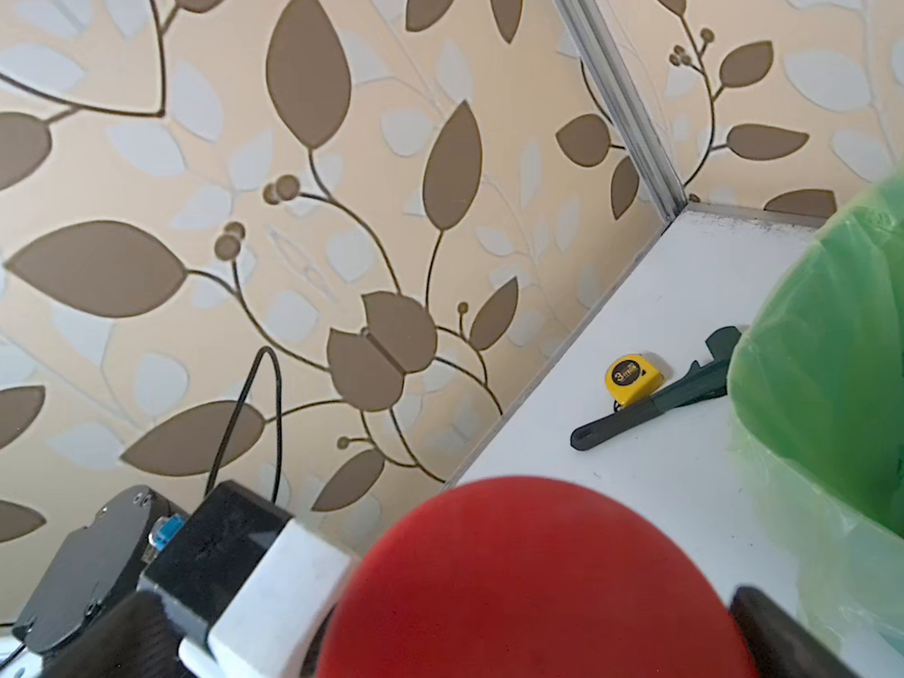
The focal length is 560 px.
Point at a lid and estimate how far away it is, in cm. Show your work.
Location: (539, 644)
Edge pixels: (322, 646), (745, 646)
Size in pixels = 745 - 322 = 423 px
Physical size ≈ 6.1 cm
Depth = focal length × physical size / size in pixels = 560 × 6.1 / 423 = 8.1 cm
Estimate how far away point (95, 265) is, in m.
0.592
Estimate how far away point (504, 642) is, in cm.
8.2
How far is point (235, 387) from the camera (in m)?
0.682
